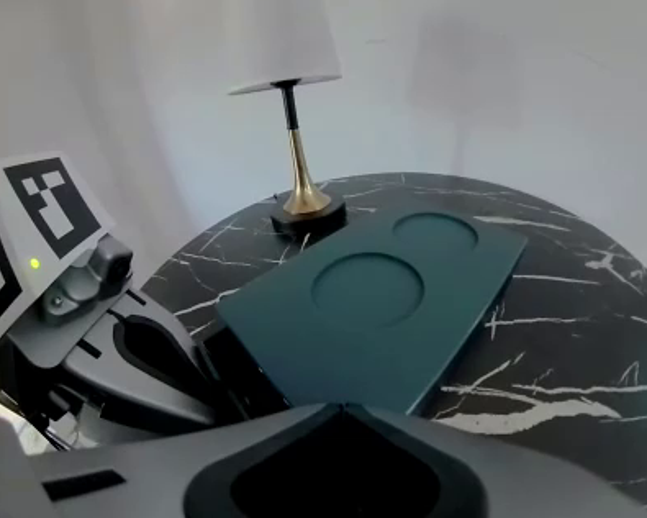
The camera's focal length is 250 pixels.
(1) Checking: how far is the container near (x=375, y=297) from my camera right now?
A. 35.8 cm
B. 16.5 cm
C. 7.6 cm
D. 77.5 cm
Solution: B
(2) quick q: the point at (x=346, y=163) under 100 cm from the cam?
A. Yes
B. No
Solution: A
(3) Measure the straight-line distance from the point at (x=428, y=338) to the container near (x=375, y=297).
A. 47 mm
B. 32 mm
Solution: A
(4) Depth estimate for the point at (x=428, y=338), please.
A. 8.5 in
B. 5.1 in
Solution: B
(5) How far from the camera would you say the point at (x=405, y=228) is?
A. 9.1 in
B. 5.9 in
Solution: A
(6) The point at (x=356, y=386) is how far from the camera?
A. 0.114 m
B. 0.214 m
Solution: A
